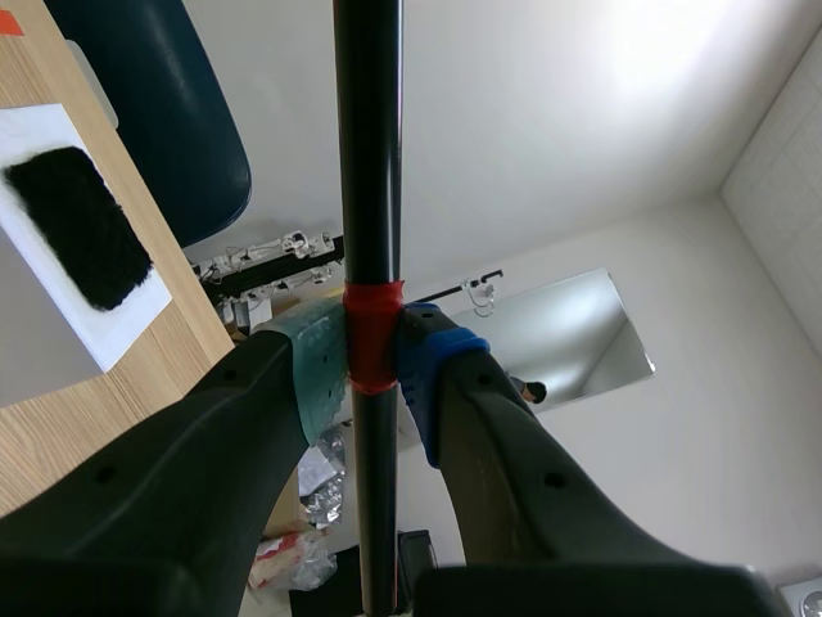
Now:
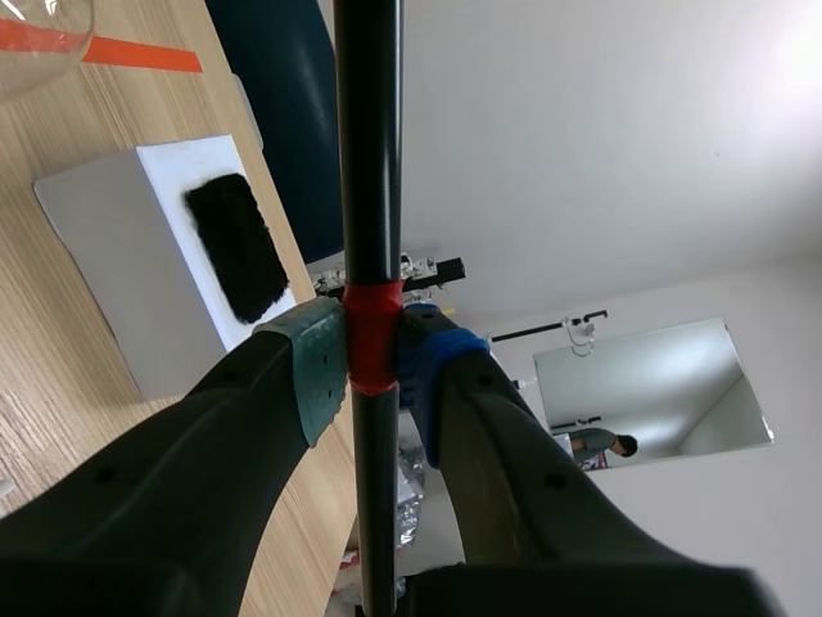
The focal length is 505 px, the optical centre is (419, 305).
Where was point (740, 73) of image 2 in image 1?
[602, 36]
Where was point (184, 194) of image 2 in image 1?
[4, 171]
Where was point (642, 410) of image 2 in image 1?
[545, 360]
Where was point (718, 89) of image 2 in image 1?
[584, 51]
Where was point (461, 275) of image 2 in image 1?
hidden
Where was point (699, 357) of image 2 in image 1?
[589, 306]
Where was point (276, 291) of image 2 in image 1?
[138, 273]
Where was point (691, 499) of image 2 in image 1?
[592, 436]
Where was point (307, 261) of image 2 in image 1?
[184, 244]
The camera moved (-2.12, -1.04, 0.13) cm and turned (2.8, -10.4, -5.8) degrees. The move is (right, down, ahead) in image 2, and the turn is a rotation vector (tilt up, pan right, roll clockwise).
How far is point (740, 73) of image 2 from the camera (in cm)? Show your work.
In image 1: (602, 36)
Lens distortion: small
Without the rotation = (602, 36) rotated by (-2.8, 10.4, 5.8) degrees = (736, 70)
Parallax in x = 736 - 740 = -4 px, too small to triangulate
Depth ≈ 155.6 cm
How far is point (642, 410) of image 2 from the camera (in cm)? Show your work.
In image 1: (545, 360)
Lens distortion: small
Without the rotation = (545, 360) rotated by (-2.8, 10.4, 5.8) degrees = (641, 408)
Parallax in y = 408 - 410 = -2 px, too small to triangulate
Depth ≈ 267.5 cm
